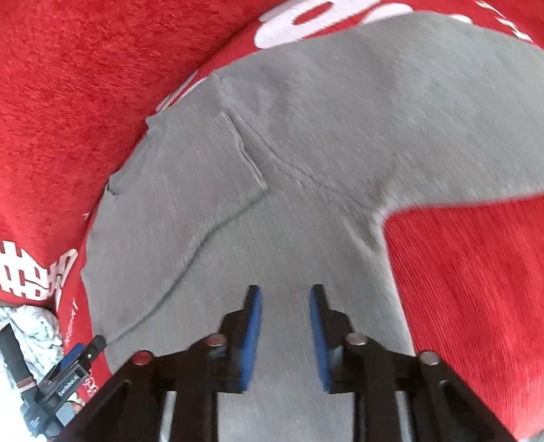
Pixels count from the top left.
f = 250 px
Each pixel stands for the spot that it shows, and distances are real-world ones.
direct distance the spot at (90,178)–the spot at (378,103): 13.5 inches
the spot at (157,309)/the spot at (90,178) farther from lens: the spot at (90,178)
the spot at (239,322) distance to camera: 3.6 inches
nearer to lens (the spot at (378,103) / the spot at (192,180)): the spot at (378,103)
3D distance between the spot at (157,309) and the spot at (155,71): 9.1 inches
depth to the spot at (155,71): 7.5 inches
